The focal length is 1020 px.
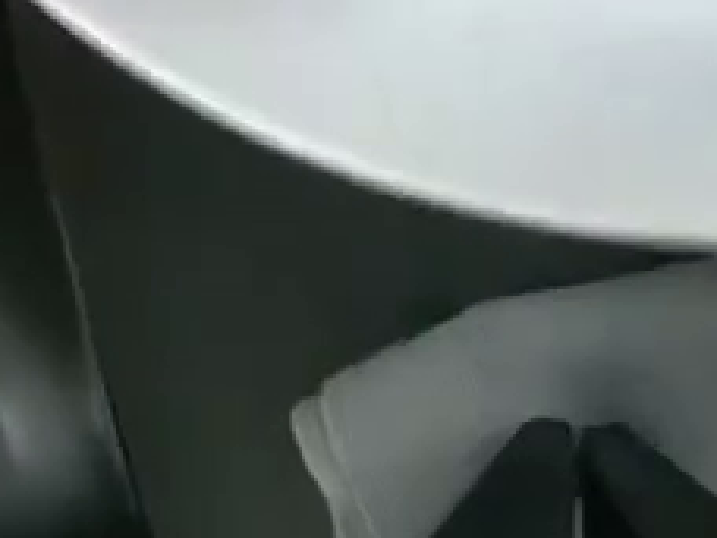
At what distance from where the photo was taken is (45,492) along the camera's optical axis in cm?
14.5

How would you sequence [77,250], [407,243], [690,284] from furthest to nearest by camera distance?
[77,250]
[407,243]
[690,284]

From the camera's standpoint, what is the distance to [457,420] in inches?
4.37

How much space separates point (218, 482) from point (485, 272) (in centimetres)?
4.7

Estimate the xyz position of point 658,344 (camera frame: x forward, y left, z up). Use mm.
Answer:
(99, -30, -7)

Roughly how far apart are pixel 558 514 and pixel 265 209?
6.5 cm

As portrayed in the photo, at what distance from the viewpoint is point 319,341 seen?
0.422 feet

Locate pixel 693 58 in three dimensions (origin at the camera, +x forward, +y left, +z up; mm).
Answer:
(95, -32, 20)

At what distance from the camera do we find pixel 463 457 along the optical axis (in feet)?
0.364

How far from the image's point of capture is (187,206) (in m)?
0.139

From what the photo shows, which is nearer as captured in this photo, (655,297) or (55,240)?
(655,297)

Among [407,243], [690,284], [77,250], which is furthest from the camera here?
[77,250]

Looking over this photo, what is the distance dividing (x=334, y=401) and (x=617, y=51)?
53 millimetres

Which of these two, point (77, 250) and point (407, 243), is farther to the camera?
point (77, 250)

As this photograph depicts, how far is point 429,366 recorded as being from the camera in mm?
114

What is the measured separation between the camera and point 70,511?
0.145m

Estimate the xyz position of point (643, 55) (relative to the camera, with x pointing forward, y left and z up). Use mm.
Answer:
(97, -28, 21)

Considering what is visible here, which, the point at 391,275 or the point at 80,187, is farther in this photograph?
the point at 80,187

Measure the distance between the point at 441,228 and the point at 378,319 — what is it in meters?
0.014

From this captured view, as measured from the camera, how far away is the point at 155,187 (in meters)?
0.142

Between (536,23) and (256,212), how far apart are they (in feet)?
0.154

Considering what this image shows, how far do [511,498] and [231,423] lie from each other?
6.0 cm

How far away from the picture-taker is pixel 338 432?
0.402ft
